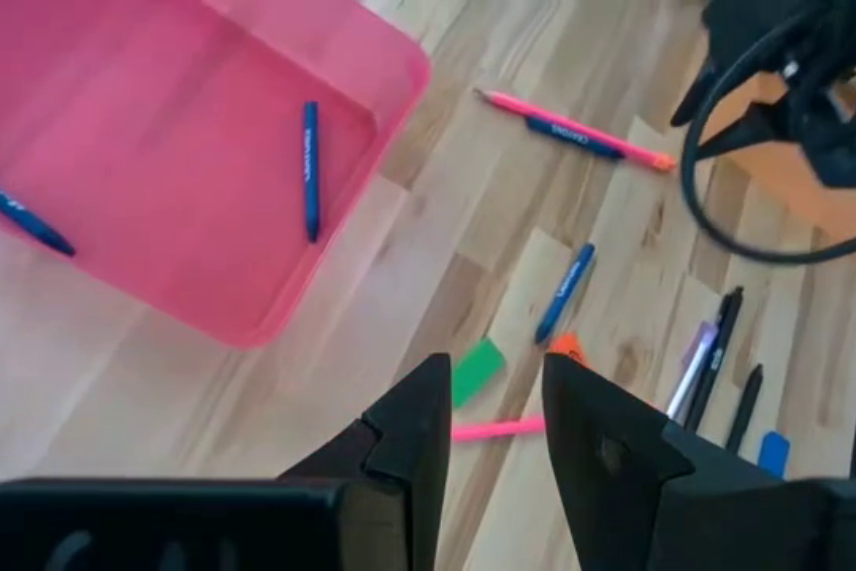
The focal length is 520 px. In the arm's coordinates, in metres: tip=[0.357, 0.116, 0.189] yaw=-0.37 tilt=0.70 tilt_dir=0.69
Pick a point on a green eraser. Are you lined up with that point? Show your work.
Green eraser: at (481, 364)
Going straight down, the gripper lands at: (344, 406)
Error right in the picture ≈ 0.084 m
Error up in the picture ≈ 0.026 m
Picture right, in the arm's axes = (cos(yaw), sin(yaw)) = (cos(-0.37), sin(-0.37)) = (0.932, -0.362)
Picture up, in the arm's axes = (-sin(yaw), cos(yaw)) = (0.362, 0.932)
Move = error right * picture right + error up * picture up = 0.084 * (0.932, -0.362) + 0.026 * (0.362, 0.932) = (0.088, -0.006) m
Target = tip + move = (0.357, 0.116) + (0.088, -0.006) = (0.445, 0.110) m
Length of the move = sqrt(0.088^2 + (-0.006)^2) = 0.088 m
Lined up (within 0.02 m)? 0.088 >= 0.02, so no
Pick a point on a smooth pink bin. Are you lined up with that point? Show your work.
Smooth pink bin: at (126, 100)
Going straight down, the gripper lands at: (344, 406)
Error right in the picture ≈ -0.128 m
Error up in the picture ≈ 0.159 m
Picture right, in the arm's axes = (cos(yaw), sin(yaw)) = (cos(-0.37), sin(-0.37)) = (0.932, -0.362)
Picture up, in the arm's axes = (-sin(yaw), cos(yaw)) = (0.362, 0.932)
Move = error right * picture right + error up * picture up = -0.128 * (0.932, -0.362) + 0.159 * (0.362, 0.932) = (-0.062, 0.195) m
Target = tip + move = (0.357, 0.116) + (-0.062, 0.195) = (0.295, 0.311) m
Length of the move = sqrt((-0.062)^2 + 0.195^2) = 0.205 m
Lined up (within 0.02 m)? 0.205 >= 0.02, so no
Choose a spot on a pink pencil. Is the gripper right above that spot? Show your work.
Pink pencil: at (653, 159)
Going straight down, the gripper lands at: (344, 406)
Error right in the picture ≈ 0.237 m
Error up in the picture ≈ 0.196 m
Picture right, in the arm's axes = (cos(yaw), sin(yaw)) = (cos(-0.37), sin(-0.37)) = (0.932, -0.362)
Picture up, in the arm's axes = (-sin(yaw), cos(yaw)) = (0.362, 0.932)
Move = error right * picture right + error up * picture up = 0.237 * (0.932, -0.362) + 0.196 * (0.362, 0.932) = (0.292, 0.097) m
Target = tip + move = (0.357, 0.116) + (0.292, 0.097) = (0.649, 0.213) m
Length of the move = sqrt(0.292^2 + 0.097^2) = 0.308 m
Lined up (within 0.02 m)? 0.308 >= 0.02, so no
